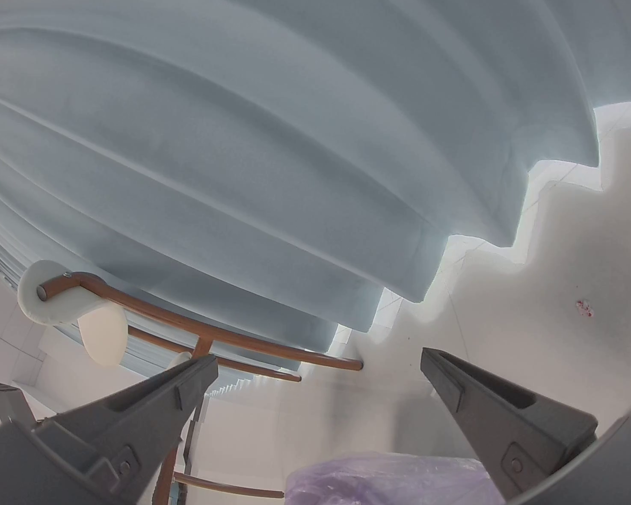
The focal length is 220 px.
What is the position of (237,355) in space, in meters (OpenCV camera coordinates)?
(-0.272, 0.356, 0.708)

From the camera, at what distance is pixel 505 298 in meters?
0.301

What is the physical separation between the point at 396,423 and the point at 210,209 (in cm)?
57.2

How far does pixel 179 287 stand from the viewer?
51.8 cm

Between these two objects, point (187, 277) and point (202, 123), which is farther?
point (187, 277)

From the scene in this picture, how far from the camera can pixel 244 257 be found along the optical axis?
0.431 m

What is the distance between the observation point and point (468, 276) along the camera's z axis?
38.9 cm

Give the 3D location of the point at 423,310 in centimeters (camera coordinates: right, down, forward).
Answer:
(24.2, 13.0, 45.9)

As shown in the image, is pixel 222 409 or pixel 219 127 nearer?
pixel 219 127

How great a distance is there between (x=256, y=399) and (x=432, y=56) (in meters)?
1.449

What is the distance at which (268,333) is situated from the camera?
61.2 cm

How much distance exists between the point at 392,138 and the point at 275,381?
1081 mm

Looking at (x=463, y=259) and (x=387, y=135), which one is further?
(x=463, y=259)

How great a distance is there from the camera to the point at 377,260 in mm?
366

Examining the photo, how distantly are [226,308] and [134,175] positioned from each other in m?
0.388

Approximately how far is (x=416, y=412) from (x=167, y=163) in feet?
1.931

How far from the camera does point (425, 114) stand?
0.616ft

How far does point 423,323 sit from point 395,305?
10.7 cm

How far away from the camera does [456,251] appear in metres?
0.438

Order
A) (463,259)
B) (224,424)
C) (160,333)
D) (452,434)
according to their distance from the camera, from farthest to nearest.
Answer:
(224,424) > (160,333) > (463,259) > (452,434)

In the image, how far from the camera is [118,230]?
341 millimetres

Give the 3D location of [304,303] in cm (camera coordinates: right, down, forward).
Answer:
(-2.5, 11.3, 48.8)

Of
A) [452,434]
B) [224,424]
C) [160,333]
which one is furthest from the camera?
[224,424]
